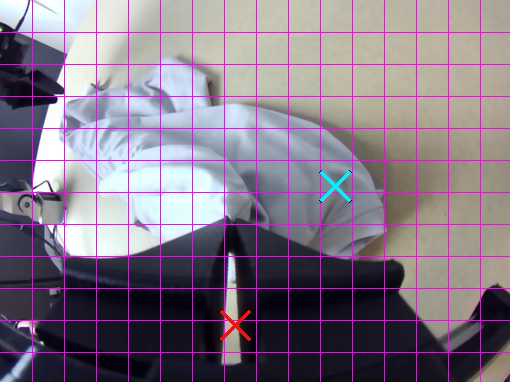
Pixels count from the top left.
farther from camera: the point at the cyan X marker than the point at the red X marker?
nope

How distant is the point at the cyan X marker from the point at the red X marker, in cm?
Estimated: 19.9 centimeters.

